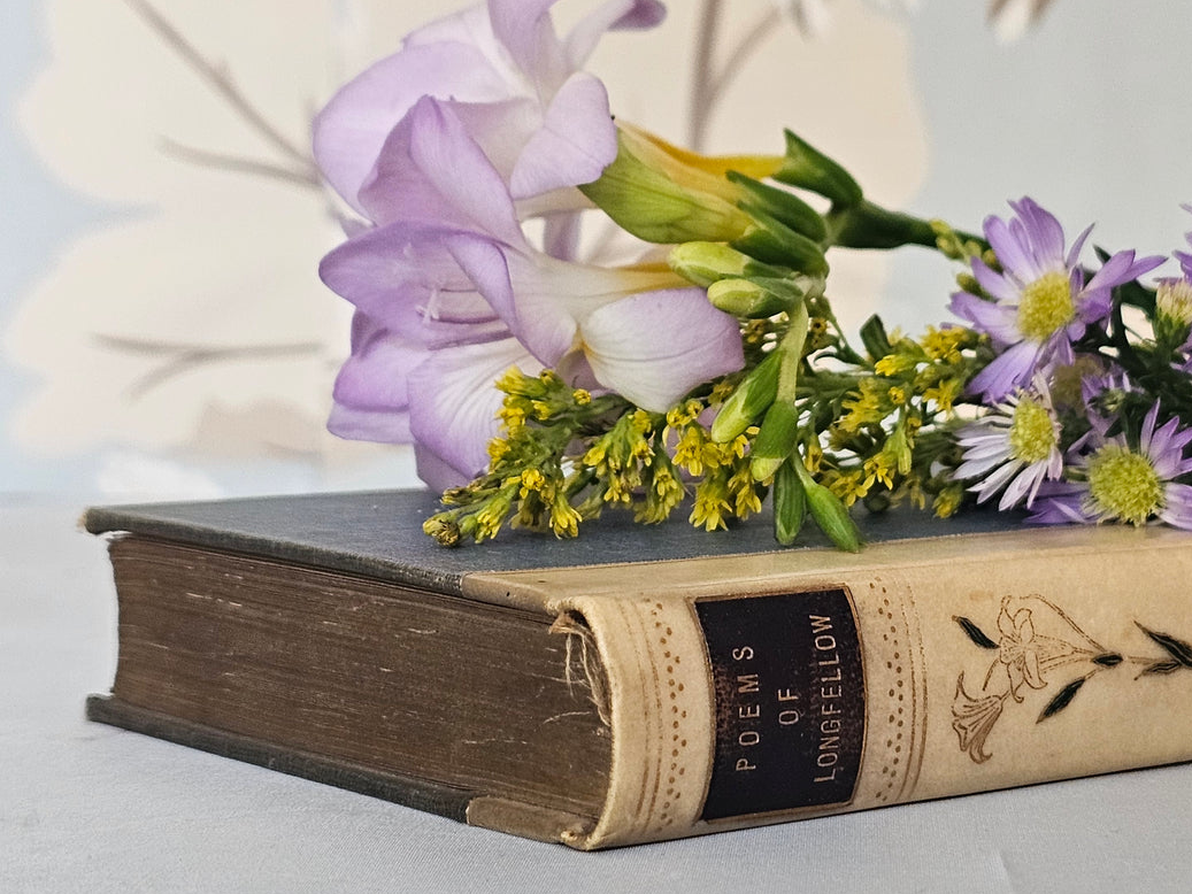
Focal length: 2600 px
### Which is nearer to us in this shot, the black spine label at x=784, y=701 or the purple freesia flower at x=490, y=308? Reply in plain English.
The black spine label is nearer.

### Before I do anything, I need to know how wide the purple freesia flower at x=490, y=308 is. No need to be exact. Reply in plain English.
I'd estimate 59 millimetres.

### How much length does the black spine label at x=784, y=701 have? No need to be exact. Reply in plain English.
That's around 26 millimetres.

### Depth estimate for the closed book at x=783, y=652, please. No need to be exact. Reply in plain English.
Looks like 315 millimetres.

